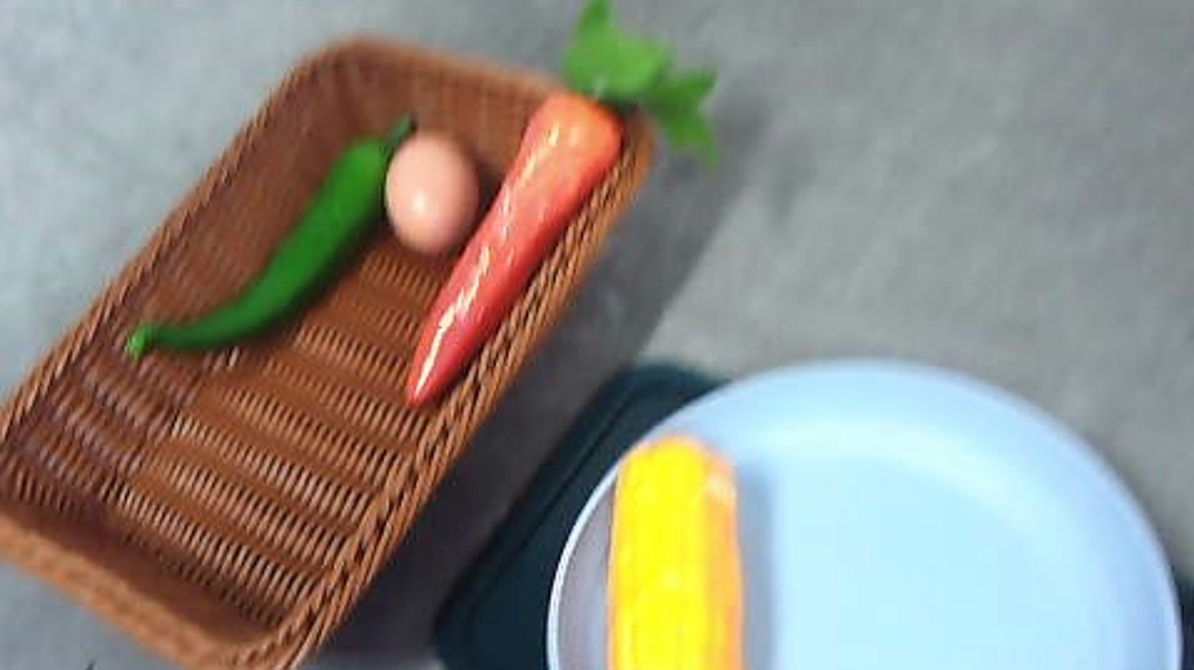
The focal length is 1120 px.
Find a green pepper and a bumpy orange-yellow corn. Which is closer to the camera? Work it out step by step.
Green pepper: pixel (347, 207), depth ≈ 51.9 cm
Bumpy orange-yellow corn: pixel (674, 591), depth ≈ 37.3 cm
Depths: 37.3 < 51.9
Answer: bumpy orange-yellow corn
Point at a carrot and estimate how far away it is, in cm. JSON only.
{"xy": [614, 68], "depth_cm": 45.1}
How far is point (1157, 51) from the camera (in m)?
0.494
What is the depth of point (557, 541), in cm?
44.6
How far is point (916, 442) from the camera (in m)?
0.415
